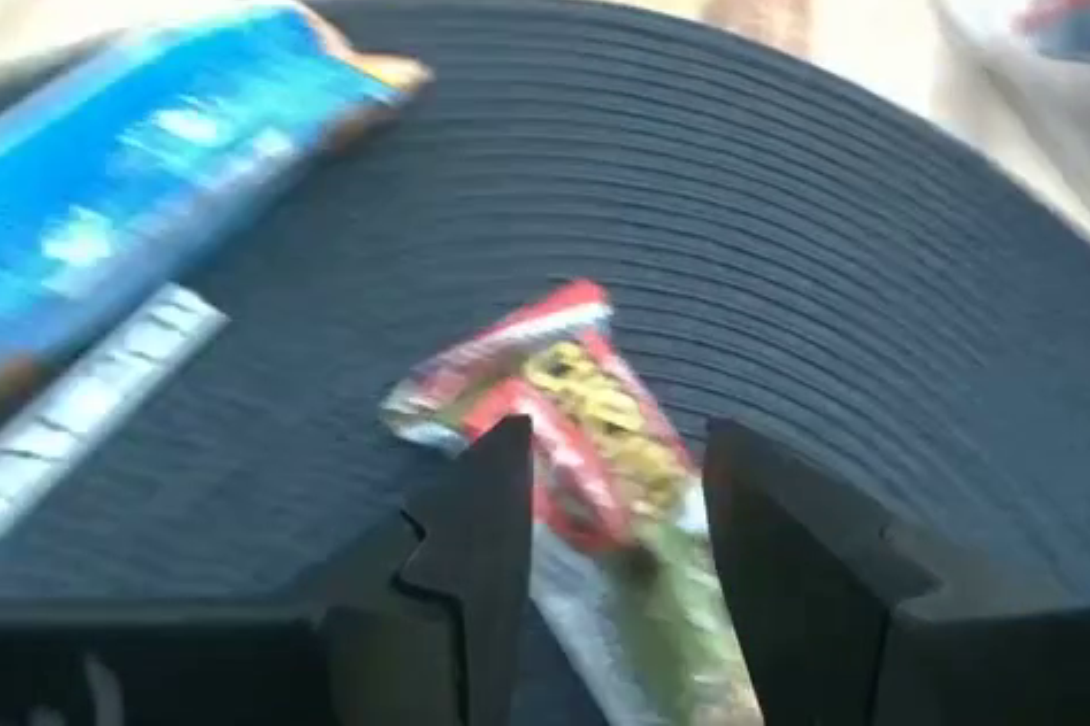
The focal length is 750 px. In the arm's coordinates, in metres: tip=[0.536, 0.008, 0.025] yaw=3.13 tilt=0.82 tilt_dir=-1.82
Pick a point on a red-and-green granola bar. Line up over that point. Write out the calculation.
Red-and-green granola bar: at (582, 476)
Spot straight below the gripper: (594, 466)
Error right in the picture ≈ -0.002 m
Error up in the picture ≈ -0.002 m
Picture right, in the arm's axes = (cos(yaw), sin(yaw)) = (cos(3.13), sin(3.13)) = (-1.000, 0.012)
Picture up, in the arm's axes = (-sin(yaw), cos(yaw)) = (-0.012, -1.000)
Move = error right × picture right + error up × picture up = -0.002 × (-1.000, 0.012) + (-0.002) × (-0.012, -1.000) = (0.002, 0.002) m
Target = tip + move = (0.536, 0.008) + (0.002, 0.002) = (0.538, 0.010) m
Distance to move = √(0.002² + 0.002²) = 0.003 m
Lined up before the move (within 0.02 m)? 0.003 < 0.02, so yes
